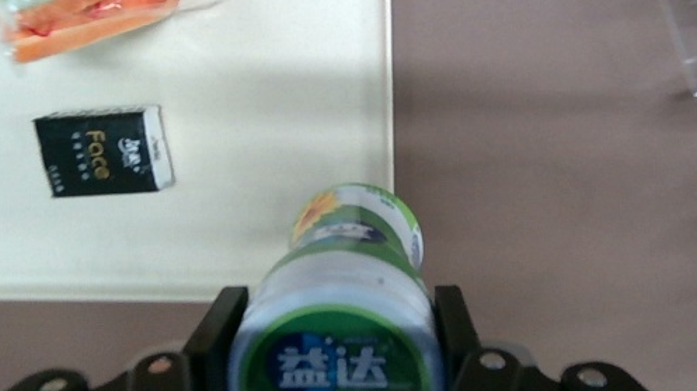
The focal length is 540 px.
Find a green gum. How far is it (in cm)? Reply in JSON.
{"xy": [335, 352], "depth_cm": 13.0}
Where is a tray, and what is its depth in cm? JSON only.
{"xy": [331, 79], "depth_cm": 34.8}
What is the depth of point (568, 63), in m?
0.341
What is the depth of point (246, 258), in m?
0.385
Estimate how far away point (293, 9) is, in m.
0.338
